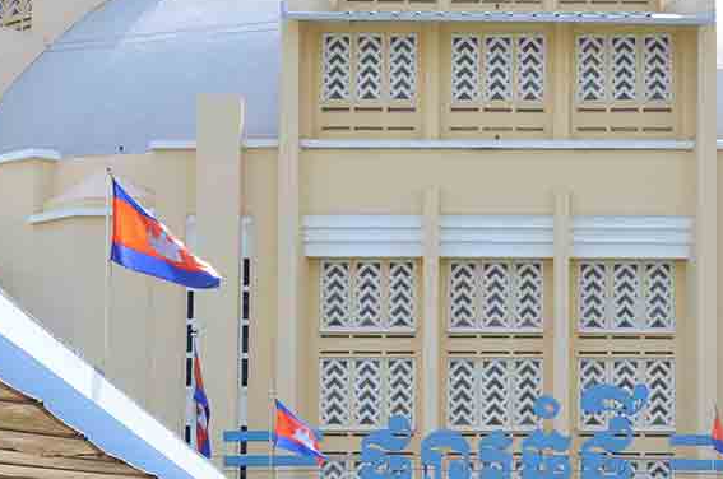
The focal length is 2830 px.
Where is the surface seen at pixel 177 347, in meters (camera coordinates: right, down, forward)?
(-2.60, 1.53, 40.14)

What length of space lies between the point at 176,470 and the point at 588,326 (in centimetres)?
2141

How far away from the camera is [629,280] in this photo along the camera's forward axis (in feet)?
130

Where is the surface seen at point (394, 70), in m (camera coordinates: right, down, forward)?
(0.47, -2.41, 40.42)

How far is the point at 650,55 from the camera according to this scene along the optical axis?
4040 centimetres

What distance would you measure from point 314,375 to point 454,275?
245 centimetres

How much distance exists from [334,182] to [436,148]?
1525mm

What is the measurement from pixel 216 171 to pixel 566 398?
595 cm

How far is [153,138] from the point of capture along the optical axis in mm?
44681

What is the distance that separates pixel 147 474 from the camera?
12.5 m

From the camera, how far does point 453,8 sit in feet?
134

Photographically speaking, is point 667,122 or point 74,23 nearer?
point 667,122

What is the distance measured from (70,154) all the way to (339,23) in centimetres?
679

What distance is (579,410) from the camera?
128 feet

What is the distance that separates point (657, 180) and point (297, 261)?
518 cm

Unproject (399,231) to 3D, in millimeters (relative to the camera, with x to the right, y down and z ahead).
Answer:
(536, -116, 39671)

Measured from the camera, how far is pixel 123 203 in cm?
2477

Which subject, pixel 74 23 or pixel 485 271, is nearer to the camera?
pixel 485 271

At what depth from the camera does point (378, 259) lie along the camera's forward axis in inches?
1568

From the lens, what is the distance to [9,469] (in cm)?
1274
